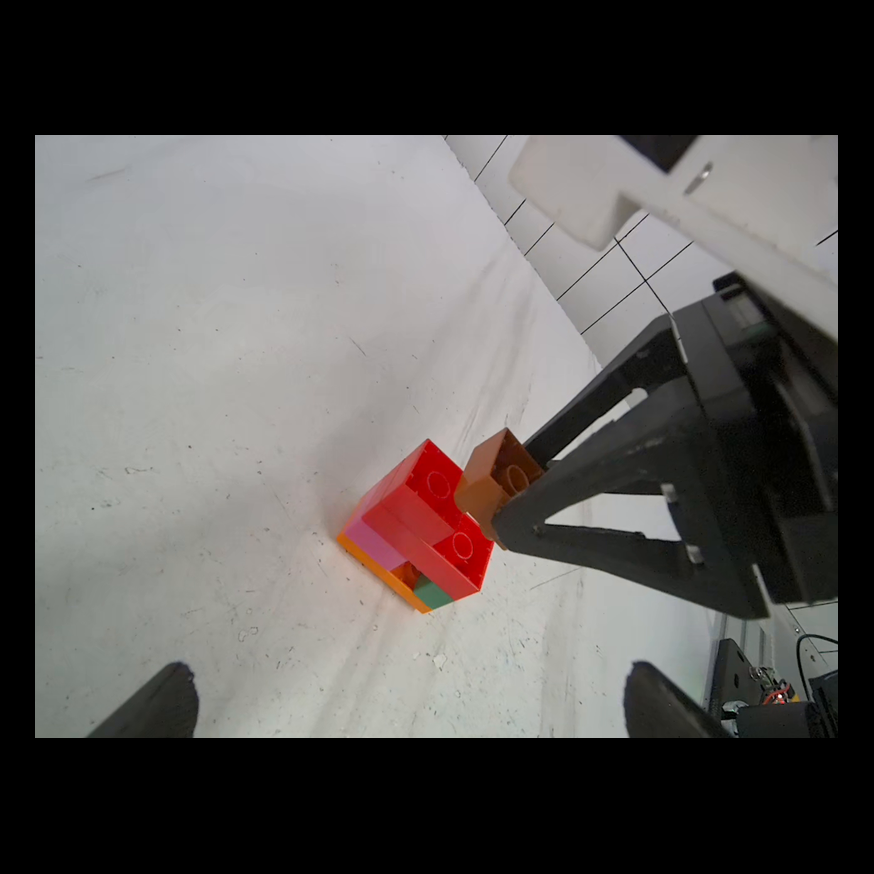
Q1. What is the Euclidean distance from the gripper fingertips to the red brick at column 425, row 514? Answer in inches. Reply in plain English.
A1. The separation between the fingertips and the red brick at column 425, row 514 measures 3.7 inches.

